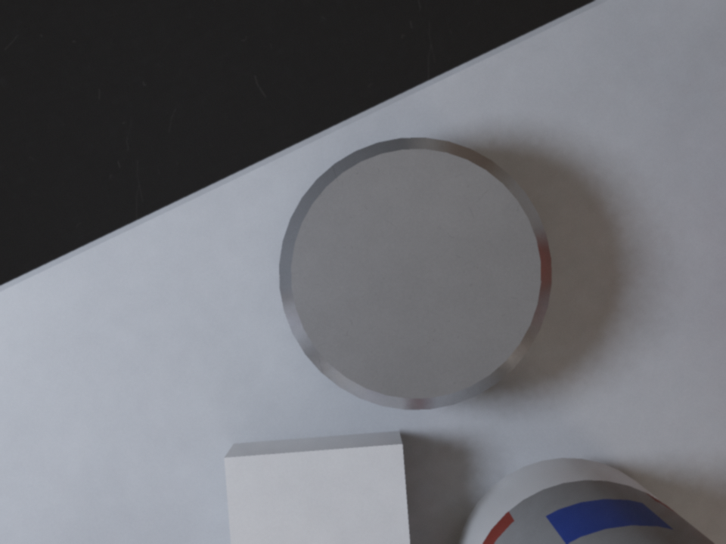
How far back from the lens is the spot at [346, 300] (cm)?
35.8
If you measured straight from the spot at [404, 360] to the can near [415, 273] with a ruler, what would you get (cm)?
2.7
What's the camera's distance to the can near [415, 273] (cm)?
35.8
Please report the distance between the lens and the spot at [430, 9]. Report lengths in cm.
131.2
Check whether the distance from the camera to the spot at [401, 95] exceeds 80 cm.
no
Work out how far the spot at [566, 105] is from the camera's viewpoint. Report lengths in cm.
39.3
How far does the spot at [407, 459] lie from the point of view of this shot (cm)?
39.4
